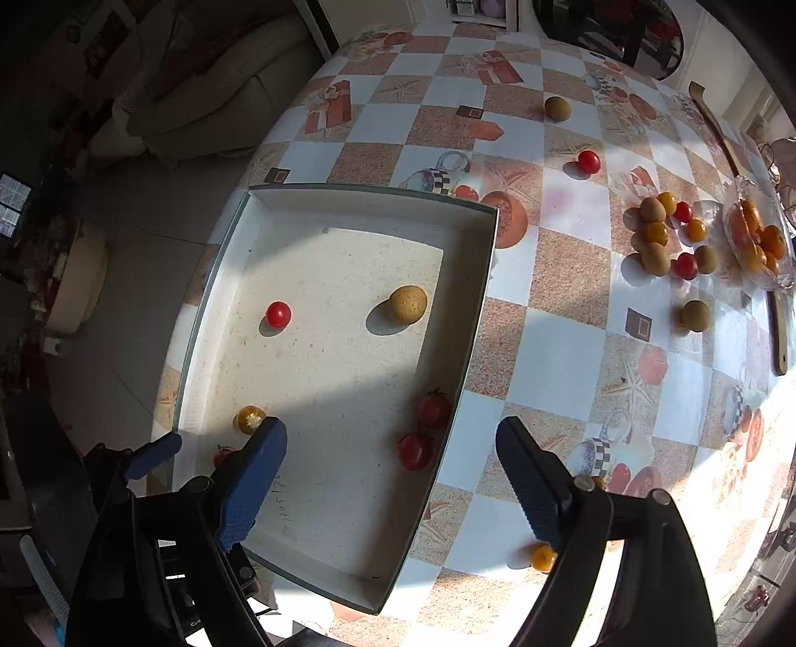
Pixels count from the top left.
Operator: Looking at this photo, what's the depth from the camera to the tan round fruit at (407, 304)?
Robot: 19.2 cm.
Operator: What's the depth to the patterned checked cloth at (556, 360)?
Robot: 18.8 cm.
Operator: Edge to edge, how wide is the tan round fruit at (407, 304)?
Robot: 2.5 cm.
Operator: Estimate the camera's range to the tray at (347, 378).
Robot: 21.4 cm.
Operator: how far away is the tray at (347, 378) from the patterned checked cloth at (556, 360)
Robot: 14.8 cm.
